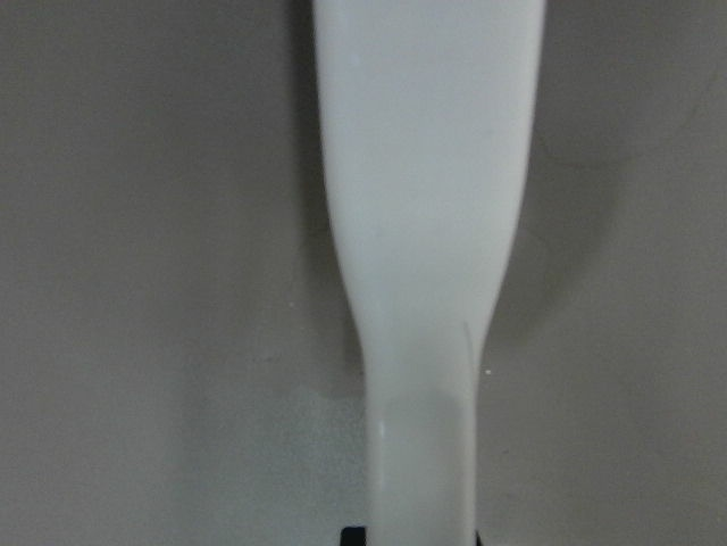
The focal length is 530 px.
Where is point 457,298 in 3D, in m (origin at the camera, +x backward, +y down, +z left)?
(-0.143, 0.007, -0.025)

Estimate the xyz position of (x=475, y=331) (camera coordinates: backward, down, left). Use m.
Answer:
(-0.149, 0.017, -0.031)

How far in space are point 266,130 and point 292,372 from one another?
8.2 cm

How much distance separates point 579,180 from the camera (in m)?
0.156

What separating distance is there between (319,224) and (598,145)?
3.33 inches

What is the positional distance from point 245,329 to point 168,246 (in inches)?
1.44

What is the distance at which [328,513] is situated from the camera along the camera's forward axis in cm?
20.9

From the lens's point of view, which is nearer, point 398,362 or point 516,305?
point 398,362

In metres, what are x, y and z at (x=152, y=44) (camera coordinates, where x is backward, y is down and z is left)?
(-0.140, -0.060, 0.057)

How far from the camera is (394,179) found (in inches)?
5.24

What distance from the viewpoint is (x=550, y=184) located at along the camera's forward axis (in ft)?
0.512

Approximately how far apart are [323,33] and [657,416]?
17.3 cm

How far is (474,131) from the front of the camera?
13.3cm

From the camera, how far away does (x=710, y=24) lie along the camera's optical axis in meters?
0.138

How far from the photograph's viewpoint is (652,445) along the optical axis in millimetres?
197

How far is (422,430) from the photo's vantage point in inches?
5.57

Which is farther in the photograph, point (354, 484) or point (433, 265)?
point (354, 484)

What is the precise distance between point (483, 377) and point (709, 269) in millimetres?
80

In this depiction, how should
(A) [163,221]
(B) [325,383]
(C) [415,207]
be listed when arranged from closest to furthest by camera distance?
(C) [415,207] < (A) [163,221] < (B) [325,383]

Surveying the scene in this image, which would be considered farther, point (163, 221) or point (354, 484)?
point (354, 484)

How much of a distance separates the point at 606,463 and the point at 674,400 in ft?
0.114

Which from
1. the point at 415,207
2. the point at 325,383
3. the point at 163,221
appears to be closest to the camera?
the point at 415,207

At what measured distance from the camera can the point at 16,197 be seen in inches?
6.17
